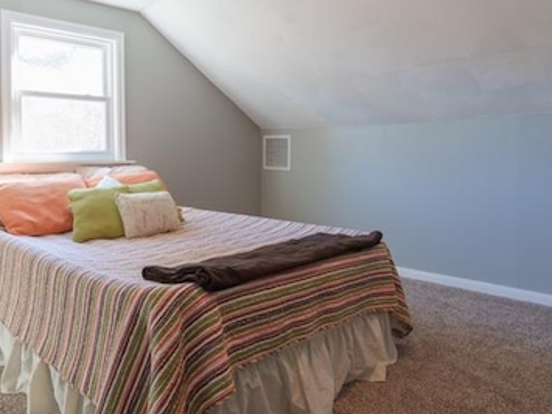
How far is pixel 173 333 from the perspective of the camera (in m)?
1.35

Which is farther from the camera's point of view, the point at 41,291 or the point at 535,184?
the point at 535,184

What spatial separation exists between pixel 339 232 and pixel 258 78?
2.00 meters

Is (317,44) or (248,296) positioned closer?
(248,296)

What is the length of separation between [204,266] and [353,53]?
2.29 metres

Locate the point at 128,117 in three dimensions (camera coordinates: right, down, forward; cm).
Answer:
(-131, -79, 350)

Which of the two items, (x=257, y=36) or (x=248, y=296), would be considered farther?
(x=257, y=36)

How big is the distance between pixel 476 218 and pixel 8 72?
12.3 feet

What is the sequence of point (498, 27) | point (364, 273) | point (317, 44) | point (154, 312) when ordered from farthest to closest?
point (317, 44)
point (498, 27)
point (364, 273)
point (154, 312)

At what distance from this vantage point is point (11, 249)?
80.0 inches

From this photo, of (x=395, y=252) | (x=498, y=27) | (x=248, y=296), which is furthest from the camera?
(x=395, y=252)

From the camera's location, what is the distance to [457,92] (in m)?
3.36

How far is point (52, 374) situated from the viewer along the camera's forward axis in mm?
1720

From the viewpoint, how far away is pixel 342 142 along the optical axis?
4.27 meters

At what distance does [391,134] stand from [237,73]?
58.9 inches

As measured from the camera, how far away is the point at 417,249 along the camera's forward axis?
4020mm

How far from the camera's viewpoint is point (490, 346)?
2753 millimetres

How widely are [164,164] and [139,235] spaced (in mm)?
1635

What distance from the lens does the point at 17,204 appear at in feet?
7.50

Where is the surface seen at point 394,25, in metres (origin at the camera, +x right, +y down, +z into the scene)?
(0.75, -1.20, 2.87)

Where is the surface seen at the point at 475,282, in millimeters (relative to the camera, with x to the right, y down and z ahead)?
(1493, 557, 3771)

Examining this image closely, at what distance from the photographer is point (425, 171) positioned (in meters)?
3.89

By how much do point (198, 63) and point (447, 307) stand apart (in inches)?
115
